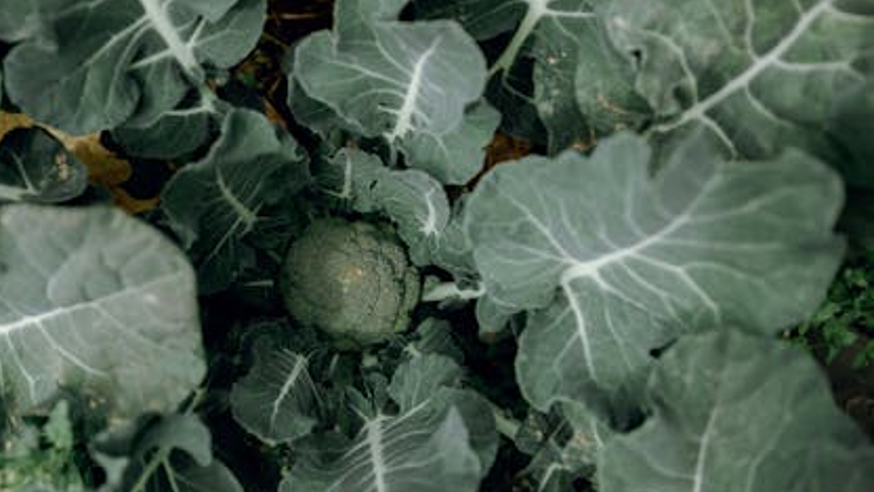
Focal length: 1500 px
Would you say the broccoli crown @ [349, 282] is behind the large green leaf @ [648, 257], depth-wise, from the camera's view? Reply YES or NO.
YES

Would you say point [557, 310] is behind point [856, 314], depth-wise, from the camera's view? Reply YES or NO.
NO

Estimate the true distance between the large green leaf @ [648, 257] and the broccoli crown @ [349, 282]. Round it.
approx 0.3 meters

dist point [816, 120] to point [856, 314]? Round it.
It's about 0.3 meters.

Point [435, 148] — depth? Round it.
Roughly 1.2 meters from the viewpoint.

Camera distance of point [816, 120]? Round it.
The depth is 1.1 meters.

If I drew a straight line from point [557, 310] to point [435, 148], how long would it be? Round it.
approx 0.2 meters

